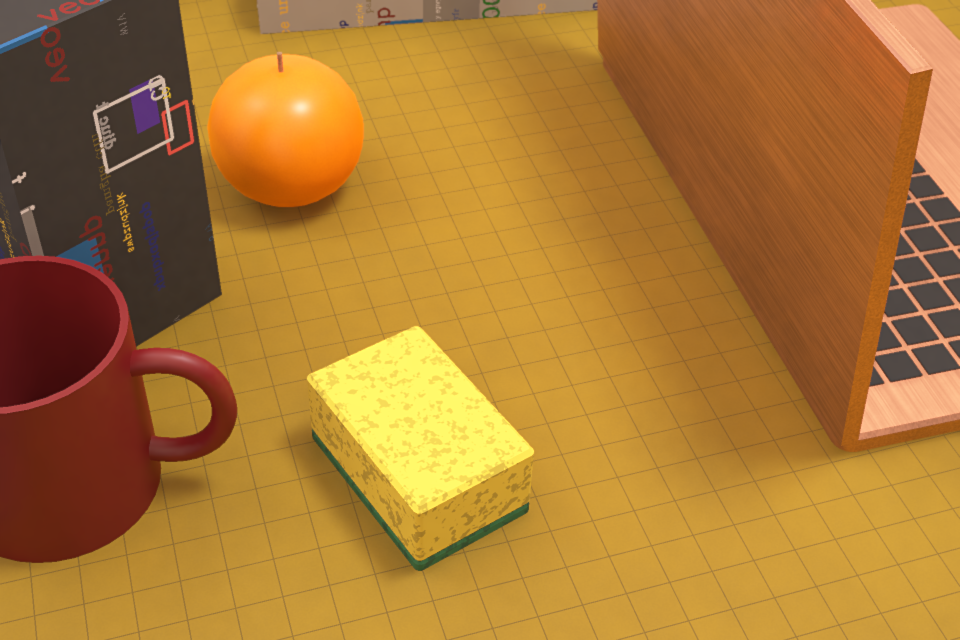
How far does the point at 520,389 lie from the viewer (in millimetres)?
598

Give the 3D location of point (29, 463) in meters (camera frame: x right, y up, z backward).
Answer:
(-0.164, -0.052, -0.483)

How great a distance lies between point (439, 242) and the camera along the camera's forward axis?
66.8 centimetres

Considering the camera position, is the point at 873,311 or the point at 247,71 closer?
the point at 873,311

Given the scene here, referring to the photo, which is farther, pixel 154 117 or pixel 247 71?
pixel 247 71

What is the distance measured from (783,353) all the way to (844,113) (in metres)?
0.15

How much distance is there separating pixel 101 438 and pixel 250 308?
147 millimetres

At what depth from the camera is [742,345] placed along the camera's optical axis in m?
0.62

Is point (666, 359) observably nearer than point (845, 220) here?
No

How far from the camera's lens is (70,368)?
56.2 centimetres

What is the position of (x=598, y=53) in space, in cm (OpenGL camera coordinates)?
(7.1, 15.9, -79.5)

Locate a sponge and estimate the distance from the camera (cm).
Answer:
(420, 446), 52.0 cm

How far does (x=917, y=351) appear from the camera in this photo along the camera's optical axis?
0.60m

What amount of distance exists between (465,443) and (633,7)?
288 mm

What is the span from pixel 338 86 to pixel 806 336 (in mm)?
256

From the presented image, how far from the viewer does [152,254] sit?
23.06 inches

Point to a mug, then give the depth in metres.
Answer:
(88, 429), 0.487 metres

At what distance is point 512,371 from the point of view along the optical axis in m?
0.61

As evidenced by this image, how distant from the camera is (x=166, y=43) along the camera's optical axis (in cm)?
53.0
